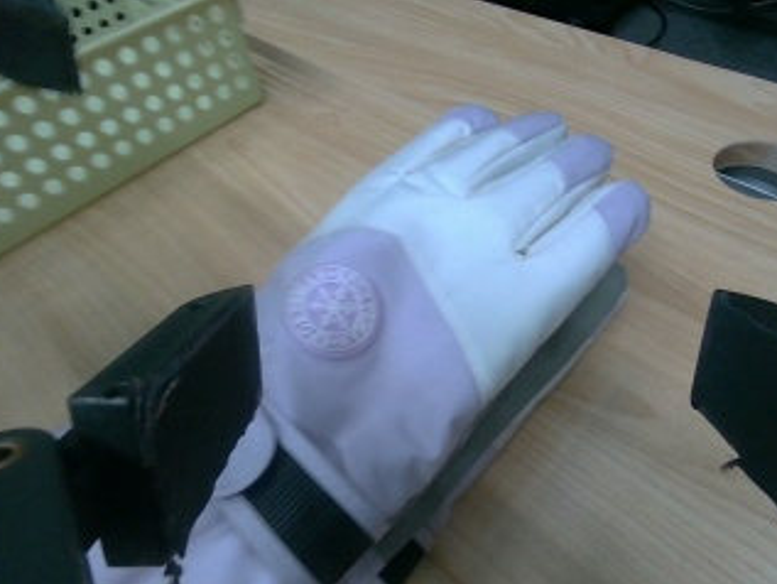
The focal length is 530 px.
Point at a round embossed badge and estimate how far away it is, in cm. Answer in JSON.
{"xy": [332, 298], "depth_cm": 15.9}
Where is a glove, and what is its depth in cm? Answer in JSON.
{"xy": [415, 300], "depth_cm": 16.5}
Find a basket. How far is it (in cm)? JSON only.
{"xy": [18, 150], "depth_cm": 28.6}
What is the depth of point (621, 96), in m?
0.34
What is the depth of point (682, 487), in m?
0.19
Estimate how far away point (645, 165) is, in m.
0.30
